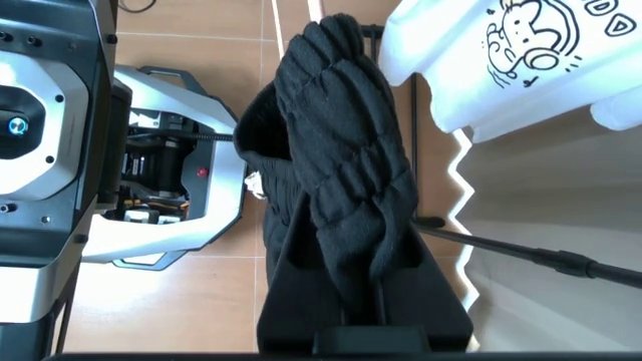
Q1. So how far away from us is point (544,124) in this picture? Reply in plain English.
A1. Approximately 78.4 centimetres.

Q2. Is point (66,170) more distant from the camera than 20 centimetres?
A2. yes

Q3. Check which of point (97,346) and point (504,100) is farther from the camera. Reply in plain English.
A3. Point (97,346) is the more distant one.

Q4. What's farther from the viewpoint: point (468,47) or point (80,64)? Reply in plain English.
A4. point (468,47)

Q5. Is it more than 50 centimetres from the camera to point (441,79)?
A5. yes

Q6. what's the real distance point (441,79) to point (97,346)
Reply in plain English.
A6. Roughly 142.2 centimetres in a straight line.

